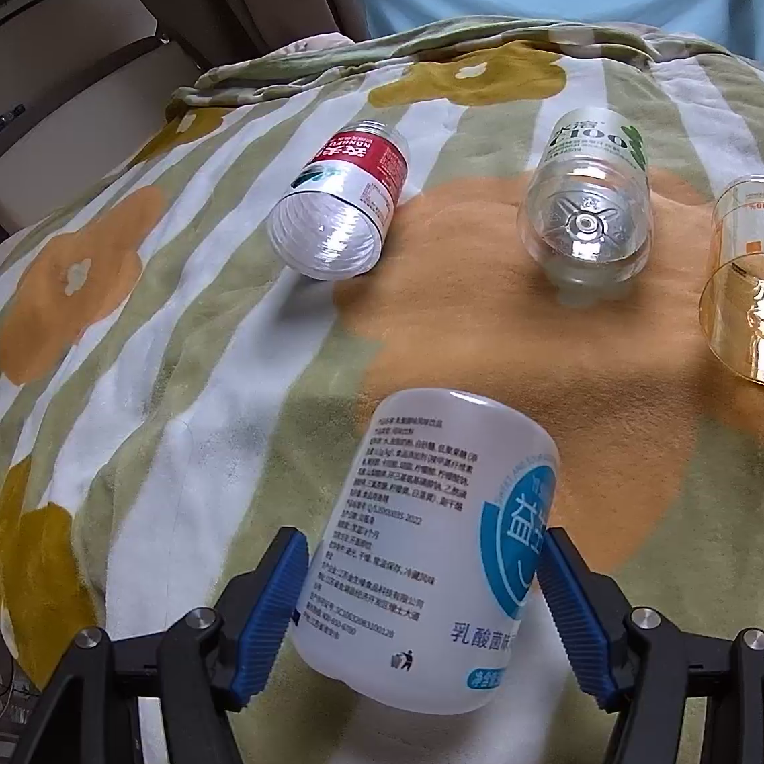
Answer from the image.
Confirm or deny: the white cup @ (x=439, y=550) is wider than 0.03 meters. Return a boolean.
true
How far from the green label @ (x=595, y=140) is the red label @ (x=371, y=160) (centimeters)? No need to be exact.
The distance is about 13 centimeters.
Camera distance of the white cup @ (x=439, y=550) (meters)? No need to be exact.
Estimated at 0.08 meters.
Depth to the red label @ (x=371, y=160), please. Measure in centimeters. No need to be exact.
Close to 20 centimeters.
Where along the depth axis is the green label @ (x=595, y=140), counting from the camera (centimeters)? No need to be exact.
That's 15 centimeters.
